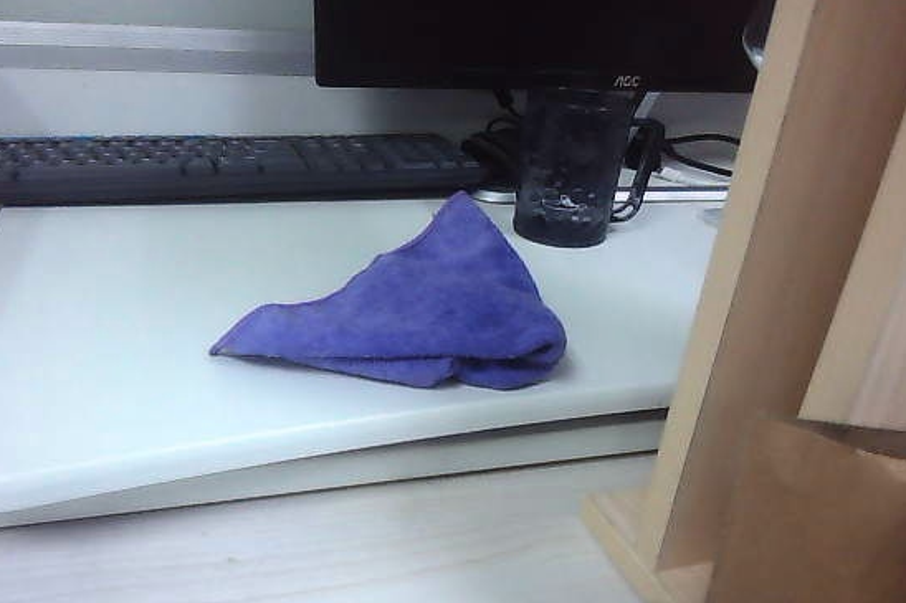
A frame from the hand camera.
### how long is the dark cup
103 mm

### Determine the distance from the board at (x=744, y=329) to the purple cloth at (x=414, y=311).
155 mm

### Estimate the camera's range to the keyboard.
590 mm

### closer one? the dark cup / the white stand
The white stand

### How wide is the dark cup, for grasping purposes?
71 mm

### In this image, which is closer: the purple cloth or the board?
The board

